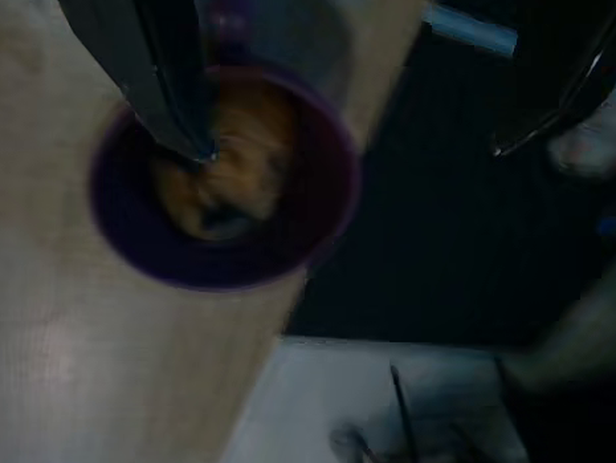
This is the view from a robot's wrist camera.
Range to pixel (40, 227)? About 25.3cm.
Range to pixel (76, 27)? About 7.1cm.
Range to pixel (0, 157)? About 22.4cm.
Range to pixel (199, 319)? About 32.4cm.
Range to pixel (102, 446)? About 39.0cm.
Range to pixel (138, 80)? About 7.8cm.
